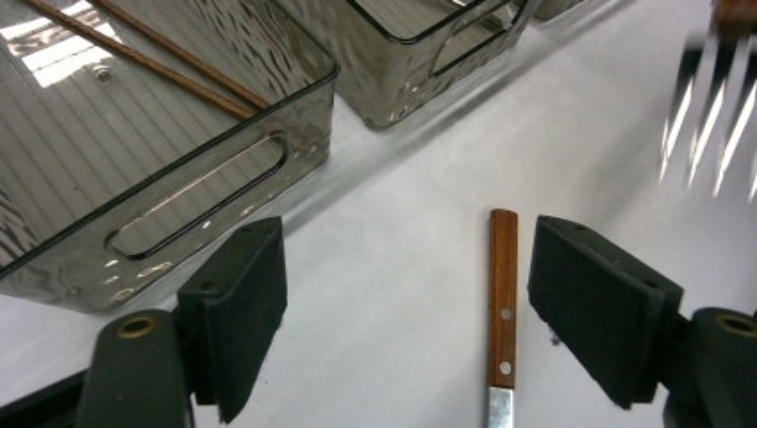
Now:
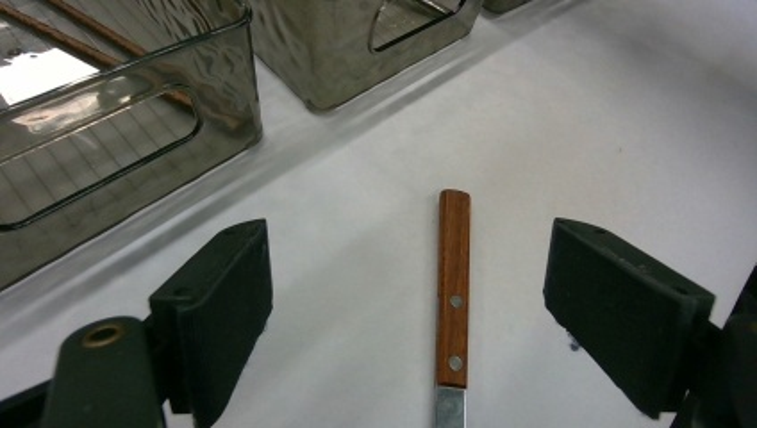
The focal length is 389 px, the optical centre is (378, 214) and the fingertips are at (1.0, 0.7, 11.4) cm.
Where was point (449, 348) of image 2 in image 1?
[500, 355]
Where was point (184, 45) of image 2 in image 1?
[285, 103]
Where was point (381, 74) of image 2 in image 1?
[435, 91]
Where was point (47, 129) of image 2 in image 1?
[177, 184]
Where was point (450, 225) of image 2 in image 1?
[500, 244]
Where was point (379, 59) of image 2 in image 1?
[437, 82]
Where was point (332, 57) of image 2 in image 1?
[399, 89]
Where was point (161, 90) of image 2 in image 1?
[261, 139]
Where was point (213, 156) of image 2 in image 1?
[290, 179]
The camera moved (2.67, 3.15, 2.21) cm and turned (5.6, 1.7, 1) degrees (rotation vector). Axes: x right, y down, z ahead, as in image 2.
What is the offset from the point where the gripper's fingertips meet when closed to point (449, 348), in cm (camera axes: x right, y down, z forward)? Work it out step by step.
In image 1: (500, 355)
Lens distortion: small
Without the rotation = (500, 355) rotated by (-5.6, -1.7, -1) degrees = (495, 396)
Shift in y = 396 - 348 = 48 px
Pixels from centre = 396 - 214 = 182 px
Depth = (focal length * move down - pixels from centre * move ahead) / shift = (389 * 3.15 - 182 * 2.21) / 48 = (1225.35 - 402.22) / 48 = 823.13 / 48 = 17.1 cm
Right of the camera = (x - centre x) * depth / focal length = (449 - 378) * 17.1 / 389 = 3.1 cm
Down from the camera = (y - centre y) * depth / focal length = (348 - 214) * 17.1 / 389 = 5.9 cm
From the fingertips = (right, down, depth) - fingertips = (3.1, 5.9, 17.1) - (1.0, 0.7, 11.4) = (2.1, 5.2, 5.7) cm
Between the fingers? no
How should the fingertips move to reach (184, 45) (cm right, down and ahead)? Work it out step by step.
In image 1: (285, 103)
Lens distortion: small
Without the rotation = (285, 103) rotated by (-5.6, -1.7, -1) degrees = (273, 144)
Shift in y = 144 - 45 = 99 px
Pixels from centre = 144 - 214 = -70 px
Depth = (focal length * move down - pixels from centre * move ahead) / shift = (389 * 3.15 - (-70) * 2.21) / 99 = (1225.35 - (-154.7)) / 99 = 1380.05 / 99 = 13.9 cm
Right of the camera = (x - centre x) * depth / focal length = (184 - 378) * 13.9 / 389 = -6.9 cm
Down from the camera = (y - centre y) * depth / focal length = (45 - 214) * 13.9 / 389 = -6.0 cm
From the fingertips = (right, down, depth) - fingertips = (-6.9, -6.0, 13.9) - (1.0, 0.7, 11.4) = (-7.9, -6.7, 2.5) cm
Between the fingers? no
